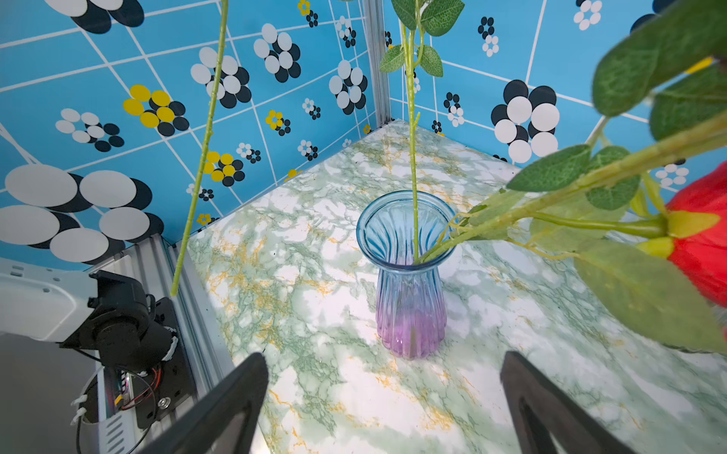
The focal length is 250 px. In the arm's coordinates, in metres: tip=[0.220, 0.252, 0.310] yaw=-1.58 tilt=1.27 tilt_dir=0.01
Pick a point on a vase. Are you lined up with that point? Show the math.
Vase: at (410, 300)
Spot straight below the gripper: below the image
Error right in the image ≈ 0.024 m
Error up in the image ≈ 0.113 m
Image right, in the arm's axes = (cos(yaw), sin(yaw)) = (cos(-1.58), sin(-1.58)) = (-0.009, -1.000)
Image up, in the arm's axes = (-sin(yaw), cos(yaw)) = (1.000, -0.009)
Move = error right × image right + error up × image up = 0.024 × (-0.009, -1.000) + 0.113 × (1.000, -0.009) = (0.113, -0.025) m
Goal = tip + move = (0.220, 0.252) + (0.113, -0.025) = (0.333, 0.227) m
Length of the move = √(0.113² + (-0.025)²) = 0.116 m
Lined up (within 0.02 m)? 0.116 ≥ 0.02, so no
